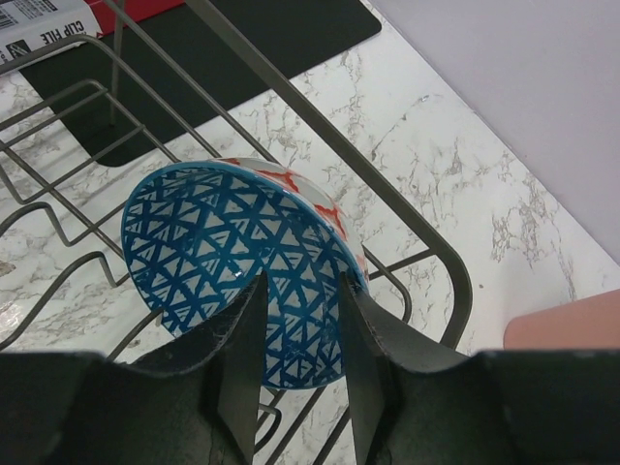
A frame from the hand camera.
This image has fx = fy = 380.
<question>Which object lies further away from the lens, the surface at (146, 265) or the surface at (175, 127)?</question>
<answer>the surface at (175, 127)</answer>
<question>How far do you reckon the surface at (273, 126) is from the surface at (315, 334)? Round it.</question>
<answer>around 0.18 m</answer>
<question>Please tell me the depth of the surface at (136, 144) as seen from the camera. Round it.</question>
<answer>around 0.25 m</answer>
<question>I want the one farther from the camera, the surface at (193, 145) or the surface at (315, 334).</question>
<answer>the surface at (193, 145)</answer>
<question>What's the as-the-crow-flies distance from the surface at (193, 145) to the surface at (164, 255)? Round it.</question>
<answer>around 0.11 m</answer>
<question>Which one is closer up, the surface at (273, 126) or the surface at (164, 255)?</question>
<answer>the surface at (164, 255)</answer>
